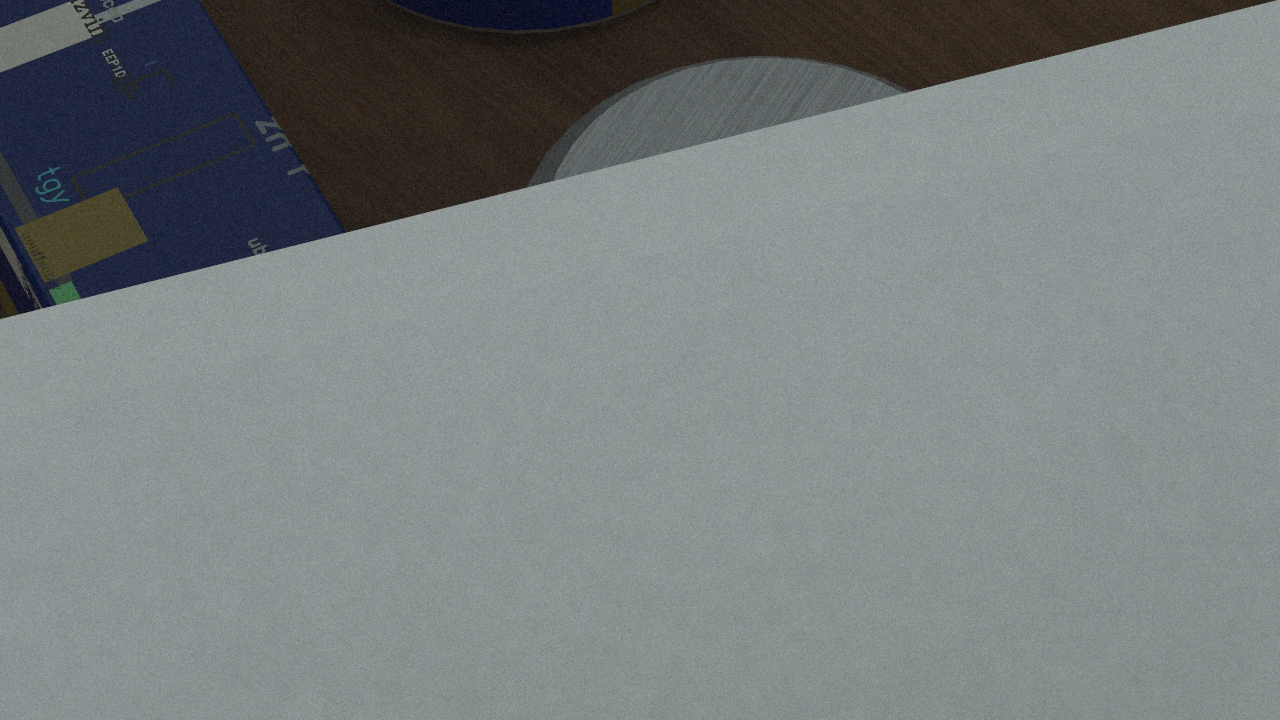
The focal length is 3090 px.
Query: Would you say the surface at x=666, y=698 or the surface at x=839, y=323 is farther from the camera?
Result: the surface at x=666, y=698
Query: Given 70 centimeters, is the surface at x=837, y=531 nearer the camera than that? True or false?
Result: true
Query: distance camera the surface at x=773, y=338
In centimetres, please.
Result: approx. 28 centimeters
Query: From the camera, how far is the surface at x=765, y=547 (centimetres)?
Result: approx. 31 centimeters
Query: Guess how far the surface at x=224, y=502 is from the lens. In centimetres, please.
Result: approx. 27 centimeters
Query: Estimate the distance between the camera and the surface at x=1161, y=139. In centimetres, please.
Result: approx. 27 centimeters
